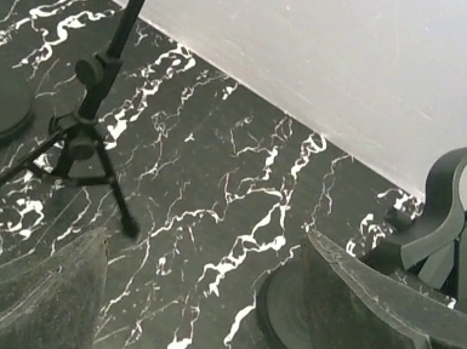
### If a hand at the photo's centre retreats from the tripod stand at x=73, y=129, does it go left or right?
right

### If the camera turned away from the tripod stand at x=73, y=129 by mistake, from which edge of the view would the tripod stand at x=73, y=129 leave, right or left?
left

